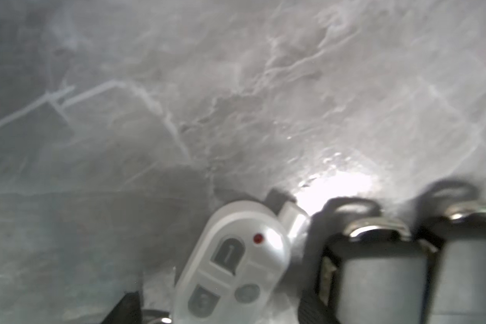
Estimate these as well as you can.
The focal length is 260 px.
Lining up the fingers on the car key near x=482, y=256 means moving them 0.080 m to the right and 0.026 m up.
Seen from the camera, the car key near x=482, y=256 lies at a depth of 0.081 m.
